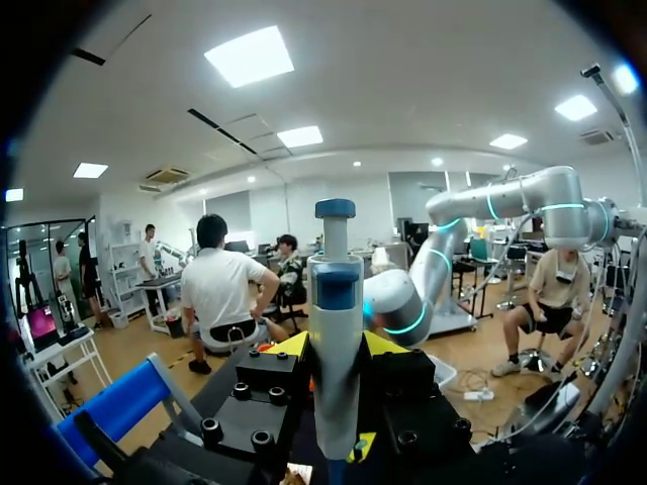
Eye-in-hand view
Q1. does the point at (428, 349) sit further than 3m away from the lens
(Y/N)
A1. N

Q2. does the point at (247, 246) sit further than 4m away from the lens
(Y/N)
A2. Y

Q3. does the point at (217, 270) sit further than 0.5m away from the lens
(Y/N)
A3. Y

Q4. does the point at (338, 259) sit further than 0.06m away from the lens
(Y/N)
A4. Y

